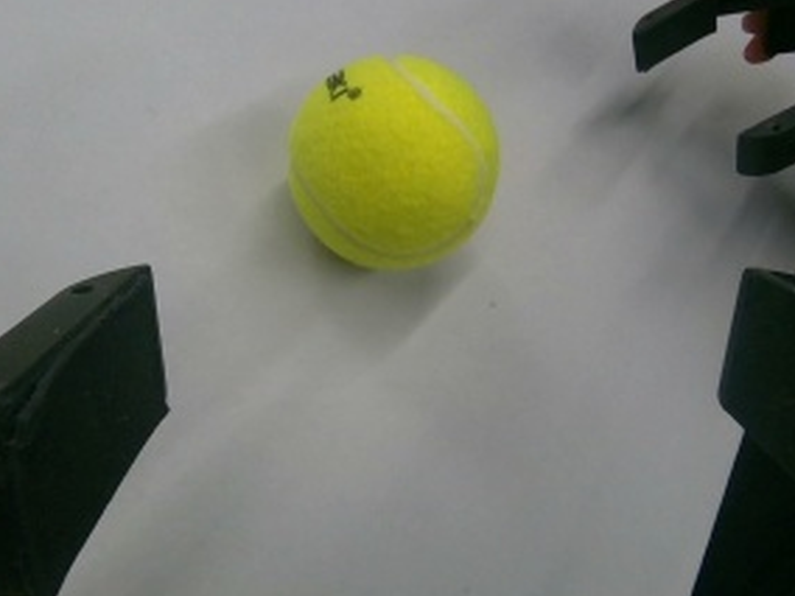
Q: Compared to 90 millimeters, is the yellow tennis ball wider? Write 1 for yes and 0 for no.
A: 0
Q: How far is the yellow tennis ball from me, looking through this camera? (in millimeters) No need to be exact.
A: 163
